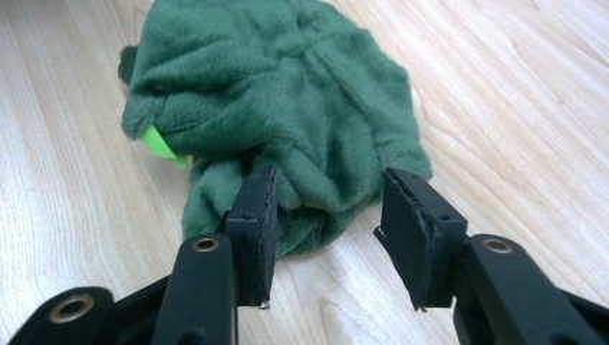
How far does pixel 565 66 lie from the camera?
23.0 cm

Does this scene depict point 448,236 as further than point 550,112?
No

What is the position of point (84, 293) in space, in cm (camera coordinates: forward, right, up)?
(5.7, -4.0, -2.2)

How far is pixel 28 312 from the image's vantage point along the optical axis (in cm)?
13.4

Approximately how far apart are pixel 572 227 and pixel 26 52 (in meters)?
0.341

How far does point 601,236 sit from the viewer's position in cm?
17.5

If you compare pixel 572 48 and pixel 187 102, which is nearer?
pixel 187 102

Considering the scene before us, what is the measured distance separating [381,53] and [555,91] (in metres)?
0.152

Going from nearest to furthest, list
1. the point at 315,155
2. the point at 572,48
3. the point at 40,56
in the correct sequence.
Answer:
the point at 315,155
the point at 40,56
the point at 572,48

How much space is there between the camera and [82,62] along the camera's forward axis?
192mm

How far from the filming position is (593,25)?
0.830ft

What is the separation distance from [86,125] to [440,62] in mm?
229

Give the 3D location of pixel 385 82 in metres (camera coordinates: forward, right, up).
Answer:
(0.148, 0.039, 0.042)

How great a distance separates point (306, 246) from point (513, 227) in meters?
0.119

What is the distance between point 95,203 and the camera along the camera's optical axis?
0.514 ft

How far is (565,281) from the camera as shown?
6.40 inches

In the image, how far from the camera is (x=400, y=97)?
0.493 feet
